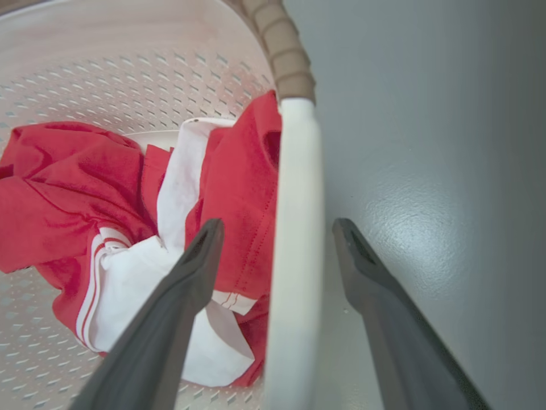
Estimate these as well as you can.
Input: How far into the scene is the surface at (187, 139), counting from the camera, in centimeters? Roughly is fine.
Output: 17
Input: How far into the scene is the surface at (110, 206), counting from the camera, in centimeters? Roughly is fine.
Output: 17
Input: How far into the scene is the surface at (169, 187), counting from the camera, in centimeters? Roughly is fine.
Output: 17
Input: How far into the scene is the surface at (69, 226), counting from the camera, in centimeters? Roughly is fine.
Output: 17
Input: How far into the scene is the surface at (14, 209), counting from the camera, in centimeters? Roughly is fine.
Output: 16
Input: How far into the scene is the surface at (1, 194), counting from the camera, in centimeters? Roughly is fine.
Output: 16
